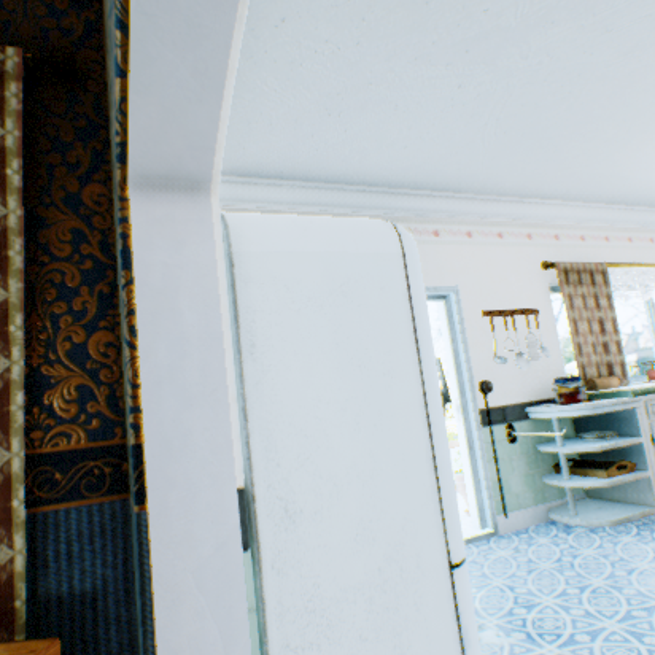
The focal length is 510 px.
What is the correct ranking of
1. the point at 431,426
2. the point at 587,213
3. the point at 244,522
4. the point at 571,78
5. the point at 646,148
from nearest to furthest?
the point at 244,522
the point at 431,426
the point at 571,78
the point at 646,148
the point at 587,213

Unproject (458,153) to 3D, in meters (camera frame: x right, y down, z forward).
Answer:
(1.07, -1.42, 4.12)

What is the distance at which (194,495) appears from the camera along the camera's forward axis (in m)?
1.41

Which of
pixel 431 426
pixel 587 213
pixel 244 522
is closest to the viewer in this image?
pixel 244 522

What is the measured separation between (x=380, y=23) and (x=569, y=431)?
167 inches

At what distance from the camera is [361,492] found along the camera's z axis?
170 centimetres

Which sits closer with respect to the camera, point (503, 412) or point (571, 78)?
point (571, 78)

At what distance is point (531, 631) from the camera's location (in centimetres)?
273

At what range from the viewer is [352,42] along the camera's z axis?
2.69 m

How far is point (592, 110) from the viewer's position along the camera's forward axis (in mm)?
3682

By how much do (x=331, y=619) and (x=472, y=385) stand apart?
11.3 feet

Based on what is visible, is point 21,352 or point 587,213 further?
point 587,213

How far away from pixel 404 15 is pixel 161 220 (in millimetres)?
1847

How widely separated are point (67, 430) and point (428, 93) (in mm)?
2838

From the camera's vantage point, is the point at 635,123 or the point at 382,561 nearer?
the point at 382,561

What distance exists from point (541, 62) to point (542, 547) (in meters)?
3.54

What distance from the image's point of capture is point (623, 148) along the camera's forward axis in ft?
14.4

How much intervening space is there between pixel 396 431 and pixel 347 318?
0.43m

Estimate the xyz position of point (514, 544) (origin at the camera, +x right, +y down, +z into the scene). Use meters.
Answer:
(1.56, 1.80, 4.23)

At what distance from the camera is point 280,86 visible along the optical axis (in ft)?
9.83

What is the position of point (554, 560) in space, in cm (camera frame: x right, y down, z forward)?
(167, 171, 375)

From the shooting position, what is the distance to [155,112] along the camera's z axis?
1.36m

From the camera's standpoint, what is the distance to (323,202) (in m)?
4.44
